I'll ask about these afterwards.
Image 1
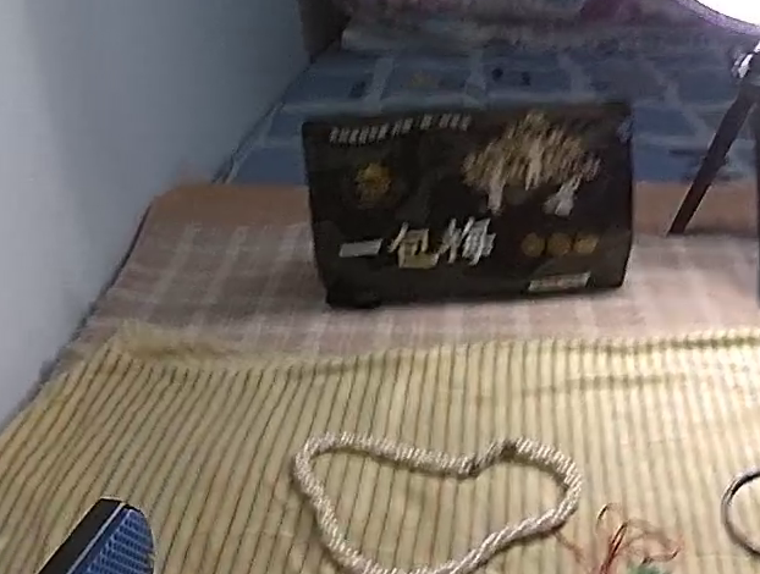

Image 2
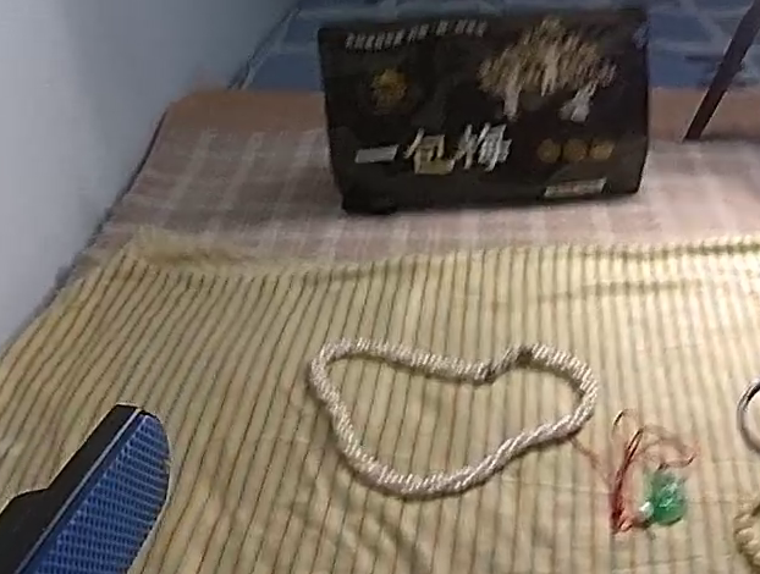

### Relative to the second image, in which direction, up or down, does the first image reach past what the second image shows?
up

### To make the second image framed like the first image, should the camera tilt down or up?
up

